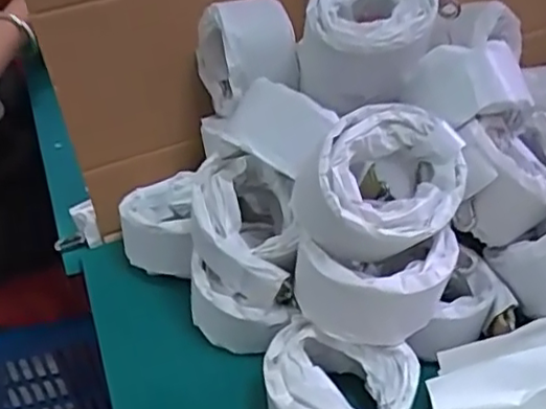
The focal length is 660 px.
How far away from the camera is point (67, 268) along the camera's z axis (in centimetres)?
60.7

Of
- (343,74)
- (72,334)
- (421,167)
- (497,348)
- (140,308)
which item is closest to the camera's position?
(497,348)

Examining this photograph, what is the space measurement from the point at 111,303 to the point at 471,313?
285 mm

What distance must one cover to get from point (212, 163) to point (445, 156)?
0.16 metres

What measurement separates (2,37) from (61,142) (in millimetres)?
151

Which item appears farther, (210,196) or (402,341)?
(210,196)

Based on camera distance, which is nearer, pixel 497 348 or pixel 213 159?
pixel 497 348

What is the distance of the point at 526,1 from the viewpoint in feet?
2.80

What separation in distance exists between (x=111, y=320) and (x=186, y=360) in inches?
3.09

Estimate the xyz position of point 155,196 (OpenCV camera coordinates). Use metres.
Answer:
(-0.102, -0.007, 0.570)

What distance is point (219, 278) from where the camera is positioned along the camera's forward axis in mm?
470

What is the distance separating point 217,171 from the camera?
475 millimetres

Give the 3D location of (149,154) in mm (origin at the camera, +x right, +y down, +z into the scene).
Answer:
(-110, -44, 584)

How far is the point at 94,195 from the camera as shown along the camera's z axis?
0.59 metres

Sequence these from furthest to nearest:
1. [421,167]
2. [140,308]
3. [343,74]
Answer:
1. [140,308]
2. [343,74]
3. [421,167]

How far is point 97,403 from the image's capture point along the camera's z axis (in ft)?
3.43

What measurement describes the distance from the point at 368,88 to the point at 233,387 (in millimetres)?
235

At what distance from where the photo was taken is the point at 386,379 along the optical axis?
42.1cm

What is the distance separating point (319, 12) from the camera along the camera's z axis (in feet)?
1.46

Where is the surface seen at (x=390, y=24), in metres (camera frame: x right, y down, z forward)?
(0.080, -0.122, 0.448)

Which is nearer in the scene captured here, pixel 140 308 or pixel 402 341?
pixel 402 341

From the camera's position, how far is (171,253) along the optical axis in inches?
20.53

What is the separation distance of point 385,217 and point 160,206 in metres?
0.25
